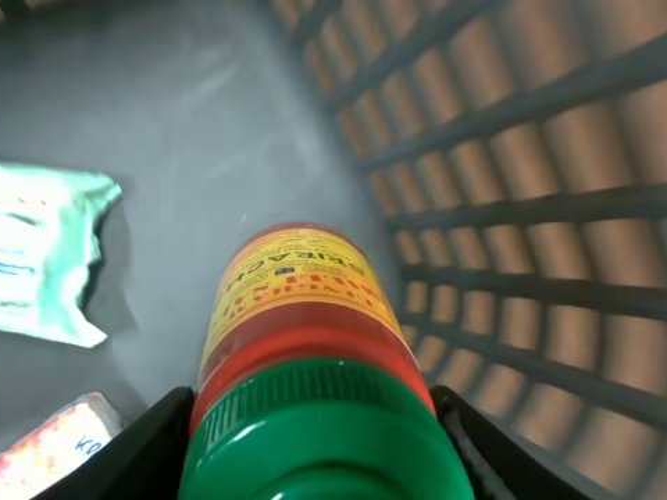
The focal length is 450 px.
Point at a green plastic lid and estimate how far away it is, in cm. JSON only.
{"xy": [320, 431], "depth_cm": 6.2}
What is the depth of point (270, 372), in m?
0.070
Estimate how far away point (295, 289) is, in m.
0.095
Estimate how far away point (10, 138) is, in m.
0.206
